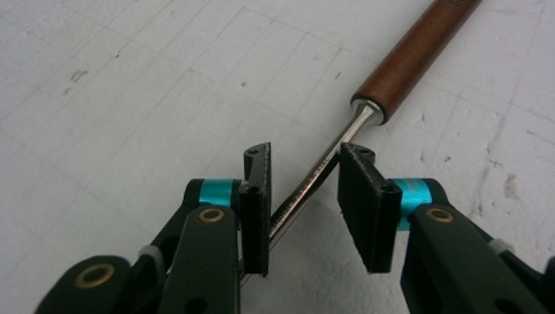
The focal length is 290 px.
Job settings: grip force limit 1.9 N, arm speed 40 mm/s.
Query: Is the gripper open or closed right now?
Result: It is open.
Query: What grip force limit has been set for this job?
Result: The grip force limit is 1.9 N.
Query: how far away is the handle at <420, 53> from the camera in this shot
Measure in mm.
Result: 120
Query: What distance separates the shank at <319, 172> from the camera? Measure in mm.
Result: 96
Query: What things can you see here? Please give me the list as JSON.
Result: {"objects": ["tool with a brown handle and a metal shank", "black gripper with two jaws and teal parts", "white surface with faint grid lines"]}
Query: Is pixel <385, 204> nearer than 40 mm to the camera or not?
Result: Nope
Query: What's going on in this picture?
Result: A black two-jawed gripper is positioned over the metal shank of a brown-handled tool lying on a white surface with faint grid lines.
